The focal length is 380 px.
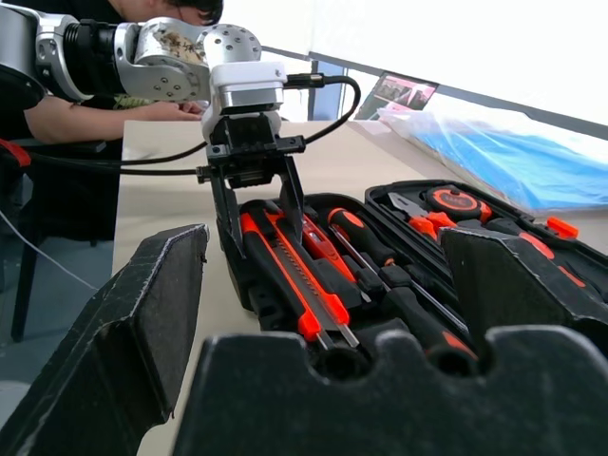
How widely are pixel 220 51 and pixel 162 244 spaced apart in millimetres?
253

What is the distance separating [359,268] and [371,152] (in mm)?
360

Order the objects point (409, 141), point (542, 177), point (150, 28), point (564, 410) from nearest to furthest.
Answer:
point (564, 410) → point (150, 28) → point (542, 177) → point (409, 141)

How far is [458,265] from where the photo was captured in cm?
9.3

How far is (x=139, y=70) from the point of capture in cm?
29.5

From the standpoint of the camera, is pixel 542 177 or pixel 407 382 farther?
pixel 542 177

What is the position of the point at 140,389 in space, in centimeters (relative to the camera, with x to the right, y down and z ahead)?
(-2.8, 2.9, 6.4)

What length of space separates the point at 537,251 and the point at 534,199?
44.7cm

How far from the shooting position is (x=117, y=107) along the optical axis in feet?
2.87

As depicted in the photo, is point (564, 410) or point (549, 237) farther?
point (549, 237)

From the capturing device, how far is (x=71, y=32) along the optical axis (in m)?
0.29

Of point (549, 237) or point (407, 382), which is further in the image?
point (549, 237)

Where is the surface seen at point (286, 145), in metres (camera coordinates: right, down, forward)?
(-0.010, -0.057, 0.276)

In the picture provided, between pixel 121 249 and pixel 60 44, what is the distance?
164 millimetres

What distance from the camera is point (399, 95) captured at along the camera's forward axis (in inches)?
42.57

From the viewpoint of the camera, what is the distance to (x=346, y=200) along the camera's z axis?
366mm

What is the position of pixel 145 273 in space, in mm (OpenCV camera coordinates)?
(-28, 9, 67)

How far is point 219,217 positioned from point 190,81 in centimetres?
12.3

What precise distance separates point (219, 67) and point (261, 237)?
0.12 m

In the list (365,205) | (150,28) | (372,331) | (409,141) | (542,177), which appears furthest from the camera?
(409,141)

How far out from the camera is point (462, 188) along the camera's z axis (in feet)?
1.40

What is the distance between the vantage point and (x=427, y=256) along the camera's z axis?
288 millimetres

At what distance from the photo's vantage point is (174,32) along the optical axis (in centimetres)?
29.1
